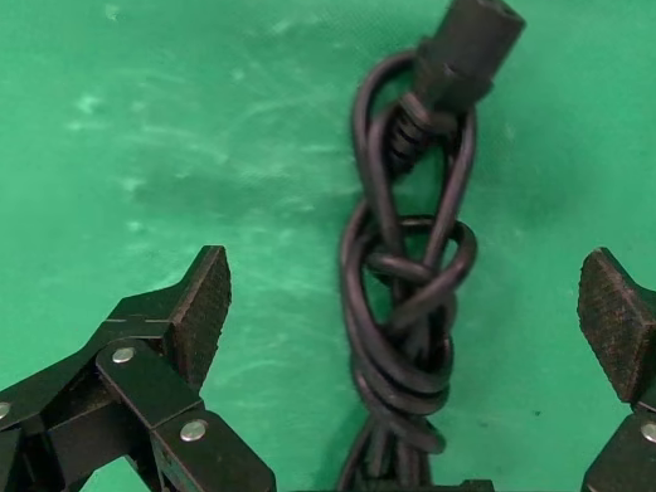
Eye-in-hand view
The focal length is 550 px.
[request] What's the depth to the green cloth at pixel (27, 79)?
[reply] roughly 220 millimeters
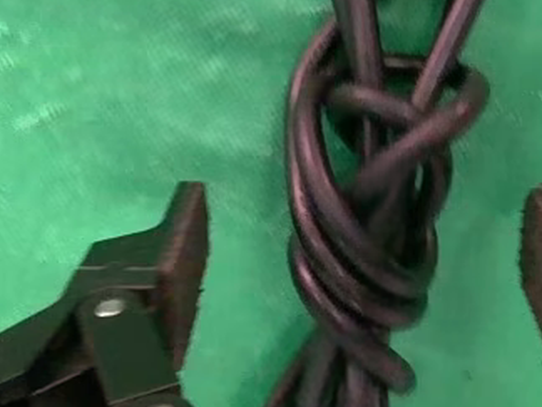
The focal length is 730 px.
[request] What's the depth to the spot at (305, 99)?
[reply] roughly 197 millimeters
